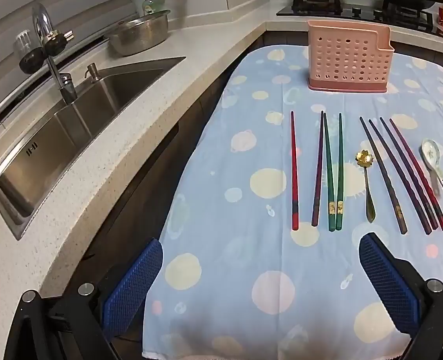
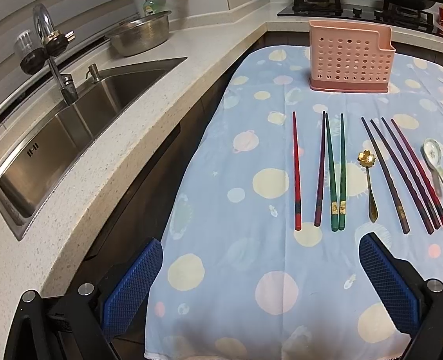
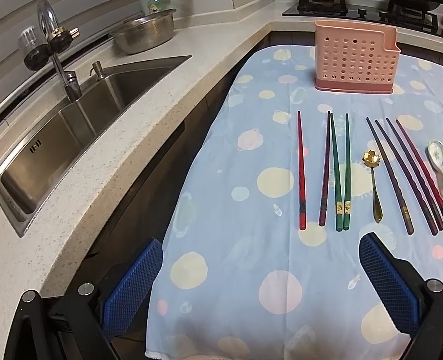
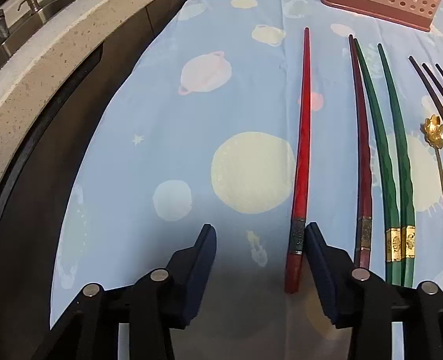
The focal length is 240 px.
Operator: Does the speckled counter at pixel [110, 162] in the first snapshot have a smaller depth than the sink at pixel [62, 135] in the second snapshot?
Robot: Yes
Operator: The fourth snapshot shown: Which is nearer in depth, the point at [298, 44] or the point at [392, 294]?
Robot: point at [392, 294]
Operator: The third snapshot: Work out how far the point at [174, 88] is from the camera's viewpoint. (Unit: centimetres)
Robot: 45.3
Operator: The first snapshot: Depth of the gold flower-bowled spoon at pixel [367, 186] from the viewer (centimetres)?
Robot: 28.4
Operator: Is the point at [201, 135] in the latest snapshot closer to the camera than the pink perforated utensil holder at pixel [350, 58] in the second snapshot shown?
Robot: Yes
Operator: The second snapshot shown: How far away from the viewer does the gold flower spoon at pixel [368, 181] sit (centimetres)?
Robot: 28.8
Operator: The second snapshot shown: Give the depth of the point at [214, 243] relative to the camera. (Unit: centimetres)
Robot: 28.5
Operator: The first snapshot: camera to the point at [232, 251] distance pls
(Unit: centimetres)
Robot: 27.3
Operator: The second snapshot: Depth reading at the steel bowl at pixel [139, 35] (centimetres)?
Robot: 70.7
